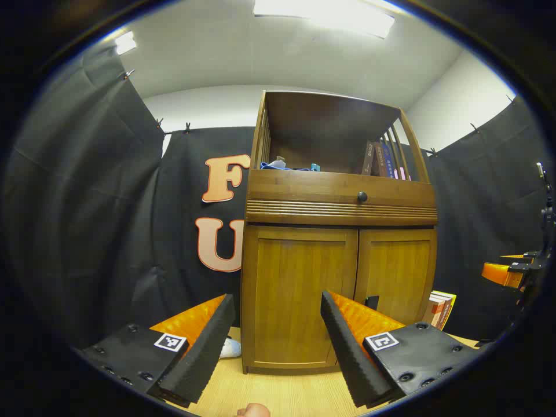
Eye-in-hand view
Query: How far is pixel (187, 128) from where the picture was taken?
Result: 115.4 cm or so.
Query: Please report how much more distance separates the camera from pixel (340, 108) than from pixel (302, 228).
Result: It's 22.8 cm farther away.
Query: Estimate the distance that separates pixel (187, 128) and pixel (244, 83).
Result: I get 119.8 cm.
Query: Which of pixel (244, 83) and pixel (370, 186) is at the front, depth-wise?
Result: Pixel (370, 186) is nearer.
Query: i need the depth for pixel (271, 73)
Result: About 159.2 cm.
Query: Depth to pixel (263, 317), please.
Result: Depth: 39.0 cm.
